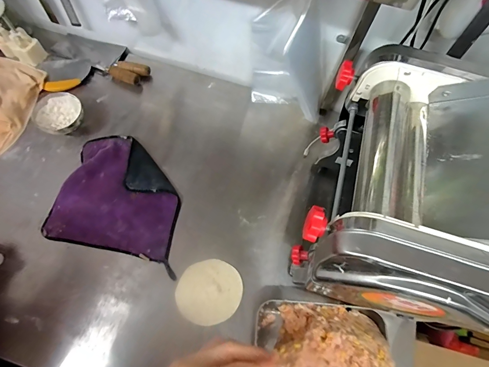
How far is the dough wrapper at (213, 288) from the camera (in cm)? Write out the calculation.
Edge pixels: (174, 292), (243, 292)
Actual size ~ 14.4 cm
Apparent size = 243 - 174 = 69 px
Focal length ~ 290 px
Depth = focal length * actual size / apparent size = 290 * 14.4 / 69 = 60.5 cm
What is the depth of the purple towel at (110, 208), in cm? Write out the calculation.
Edge pixels: (41, 232), (176, 276)
Actual size ~ 33.5 cm
Apparent size = sqrt((176 - 41)**2 + (276 - 232)**2) = 142 px
Depth = focal length * actual size / apparent size = 290 * 33.5 / 142 = 68.4 cm
